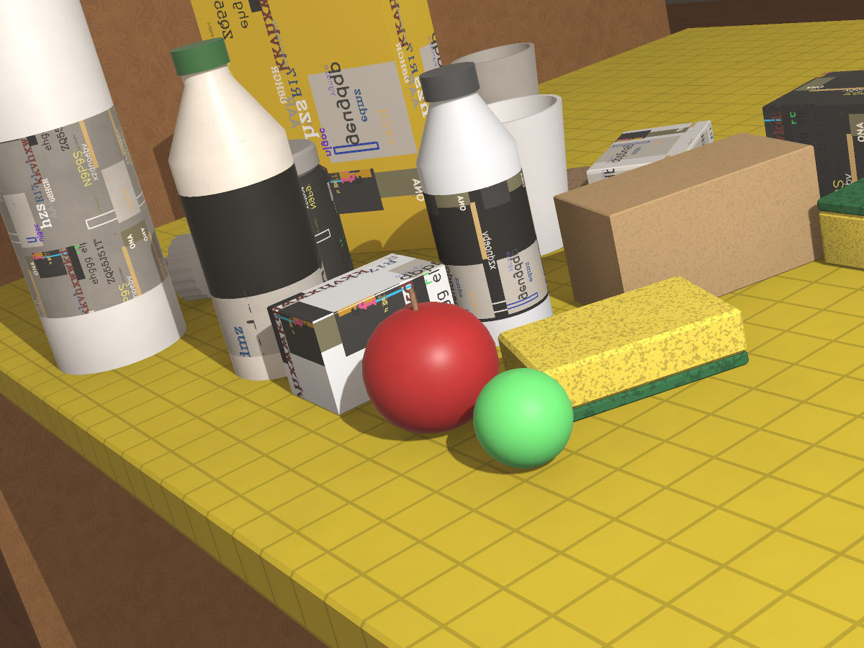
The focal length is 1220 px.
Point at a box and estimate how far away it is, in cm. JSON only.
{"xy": [695, 219], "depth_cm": 63.6}
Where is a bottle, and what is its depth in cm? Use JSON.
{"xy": [240, 206], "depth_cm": 66.1}
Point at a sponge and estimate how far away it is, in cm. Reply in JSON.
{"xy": [631, 345], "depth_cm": 55.2}
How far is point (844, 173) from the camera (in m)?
0.727
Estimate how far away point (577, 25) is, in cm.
143.0
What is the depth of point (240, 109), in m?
0.661
